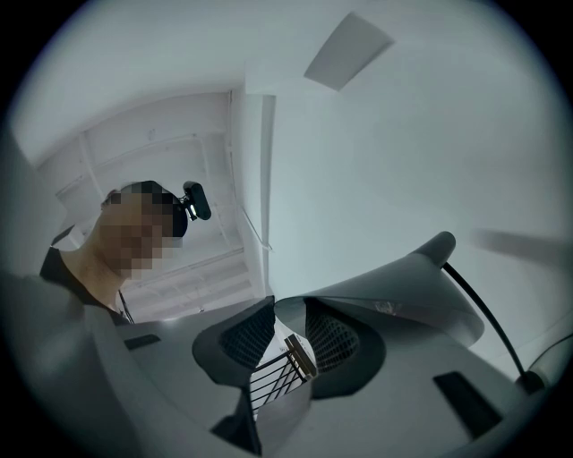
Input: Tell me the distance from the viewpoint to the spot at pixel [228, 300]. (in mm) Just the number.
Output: 3686
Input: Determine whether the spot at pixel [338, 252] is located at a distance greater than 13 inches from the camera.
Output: Yes.
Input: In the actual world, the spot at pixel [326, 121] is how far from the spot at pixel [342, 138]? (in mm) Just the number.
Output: 95
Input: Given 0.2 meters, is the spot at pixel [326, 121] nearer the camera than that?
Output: No.
